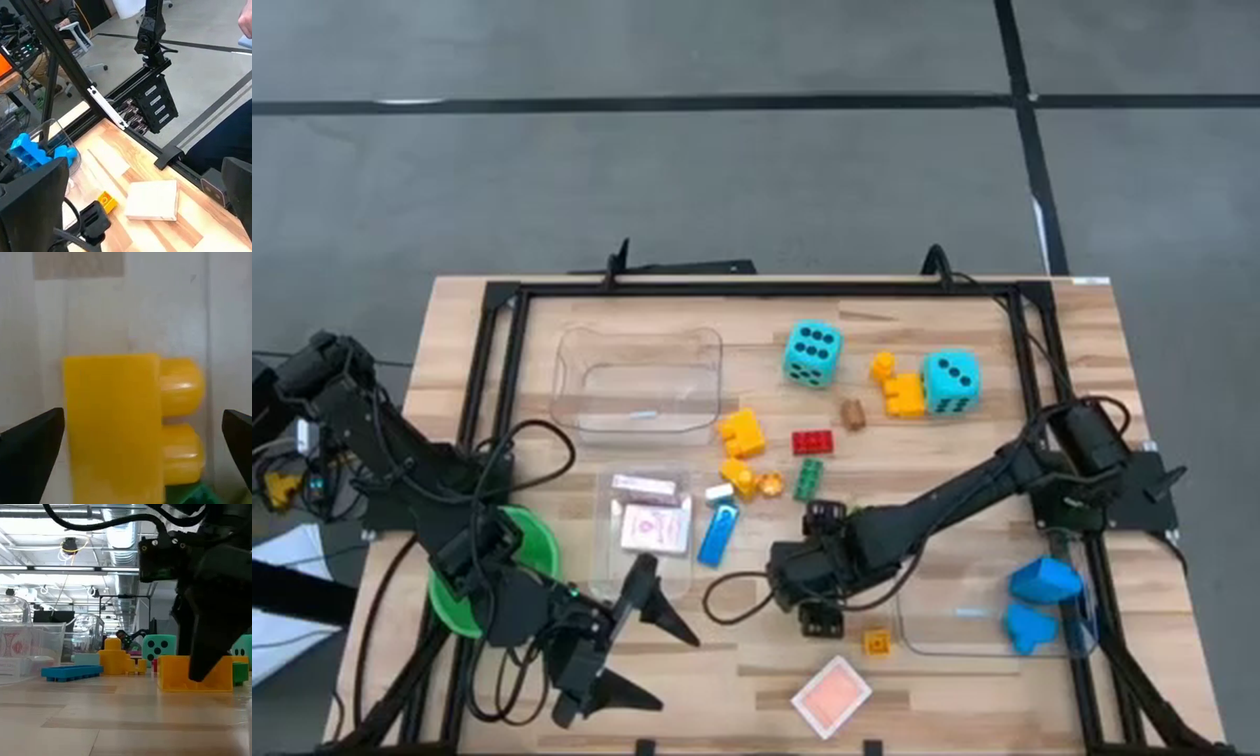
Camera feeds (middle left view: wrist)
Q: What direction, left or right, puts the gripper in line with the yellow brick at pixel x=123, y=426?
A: left
